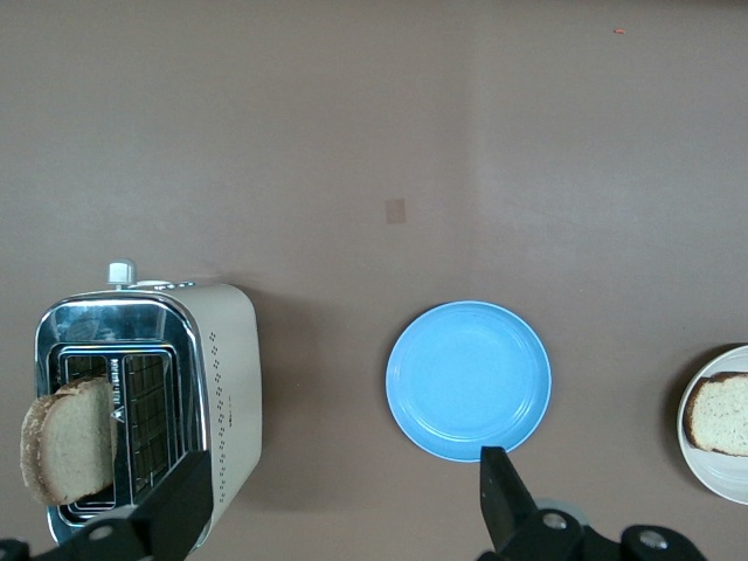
Question: If grasping right here misses the toaster, was the gripper too far to the right or left in the camera view?
Answer: right

Question: Suppose a robot must pull the toaster, not push it, so it lines up with the image centre. Which side of the toaster should the gripper hold, left or right?
Answer: right

